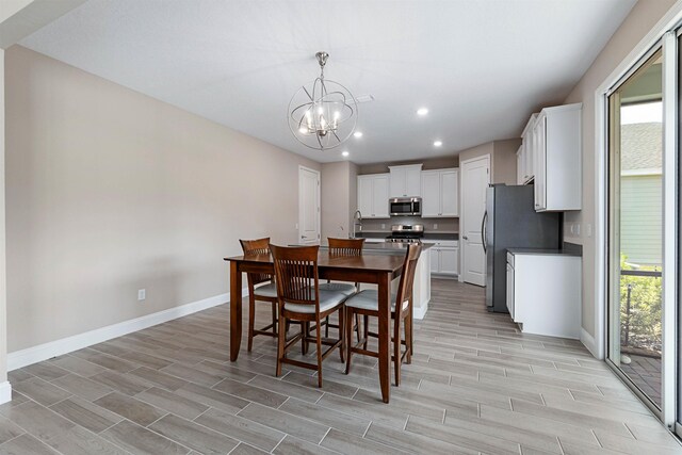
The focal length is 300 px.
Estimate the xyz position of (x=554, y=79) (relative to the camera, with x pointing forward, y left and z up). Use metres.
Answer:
(3.09, -2.17, 1.50)

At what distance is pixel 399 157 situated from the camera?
21.7 feet

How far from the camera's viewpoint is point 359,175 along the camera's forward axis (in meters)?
7.45

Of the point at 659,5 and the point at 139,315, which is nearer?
the point at 659,5

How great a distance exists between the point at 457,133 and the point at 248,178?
3.47m

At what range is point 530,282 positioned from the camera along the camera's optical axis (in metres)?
3.24

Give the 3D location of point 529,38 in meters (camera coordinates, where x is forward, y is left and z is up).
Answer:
(2.40, -1.48, 1.49)

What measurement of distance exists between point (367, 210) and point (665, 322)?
18.9 ft

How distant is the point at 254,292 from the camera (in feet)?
8.84

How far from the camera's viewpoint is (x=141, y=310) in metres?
3.42

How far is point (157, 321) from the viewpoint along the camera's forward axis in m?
3.57

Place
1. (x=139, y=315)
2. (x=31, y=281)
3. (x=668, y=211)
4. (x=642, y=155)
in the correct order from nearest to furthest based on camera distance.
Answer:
(x=668, y=211) → (x=642, y=155) → (x=31, y=281) → (x=139, y=315)

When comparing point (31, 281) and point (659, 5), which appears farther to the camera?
point (31, 281)

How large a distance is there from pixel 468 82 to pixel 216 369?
3586 mm

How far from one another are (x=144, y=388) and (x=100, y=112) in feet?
8.73

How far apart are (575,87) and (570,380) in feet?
9.55

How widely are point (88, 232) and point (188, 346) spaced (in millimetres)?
1468

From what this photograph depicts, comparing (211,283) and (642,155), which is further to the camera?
(211,283)

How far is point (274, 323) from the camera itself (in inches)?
114

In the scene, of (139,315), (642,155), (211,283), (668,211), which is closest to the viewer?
(668,211)

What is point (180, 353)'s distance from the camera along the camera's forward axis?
2770mm

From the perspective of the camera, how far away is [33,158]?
2.57 m

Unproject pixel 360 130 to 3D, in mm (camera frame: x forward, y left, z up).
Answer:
(4754, -308, 1513)
